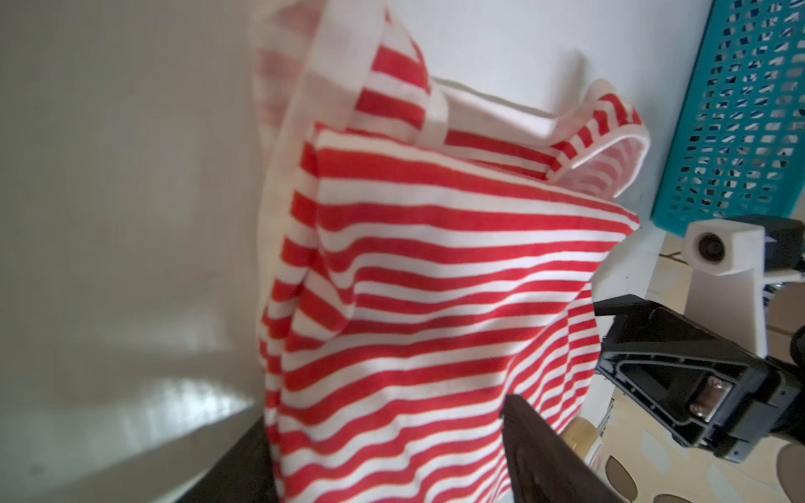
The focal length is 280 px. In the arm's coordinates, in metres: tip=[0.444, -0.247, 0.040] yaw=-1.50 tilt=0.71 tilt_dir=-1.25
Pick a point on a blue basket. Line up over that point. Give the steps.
Blue basket: at (733, 166)
Going straight down, the gripper lands at: (389, 402)
Offset right in the picture ≈ 0.416 m
Offset up in the picture ≈ 0.068 m
Picture right, in the arm's axes = (cos(yaw), sin(yaw)) = (cos(-1.50), sin(-1.50)) = (0.071, -0.997)
Picture up, in the arm's axes = (-sin(yaw), cos(yaw)) = (0.997, 0.071)
Move = offset right * picture right + offset up * picture up = 0.416 * (0.071, -0.997) + 0.068 * (0.997, 0.071) = (0.097, -0.410) m
Target = tip + move = (0.444, -0.247) + (0.097, -0.410) = (0.541, -0.657) m
Length of the move = sqrt(0.097^2 + (-0.410)^2) = 0.421 m
Lined up to begin with (within 0.02 m)? 0.421 >= 0.02, so no
